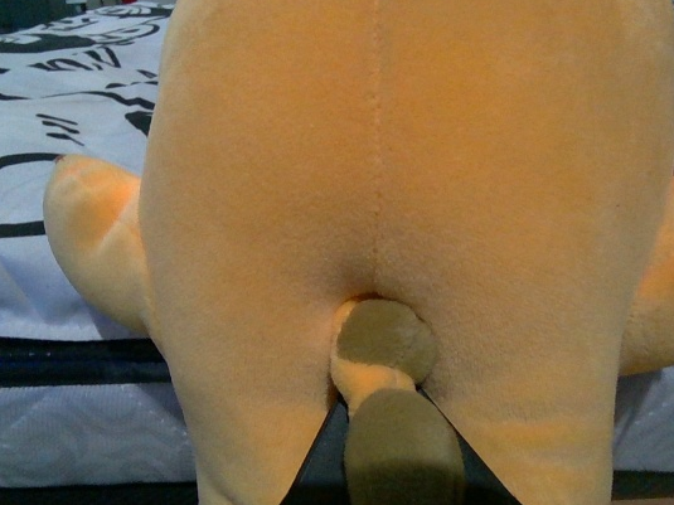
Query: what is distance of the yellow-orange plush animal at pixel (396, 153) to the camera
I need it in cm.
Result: 7.8
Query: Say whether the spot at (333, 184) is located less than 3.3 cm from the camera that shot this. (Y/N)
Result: N
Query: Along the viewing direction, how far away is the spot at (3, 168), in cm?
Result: 20.6
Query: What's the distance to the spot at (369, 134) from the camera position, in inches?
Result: 3.1
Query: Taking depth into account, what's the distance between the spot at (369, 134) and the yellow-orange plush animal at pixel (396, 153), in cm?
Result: 0.5
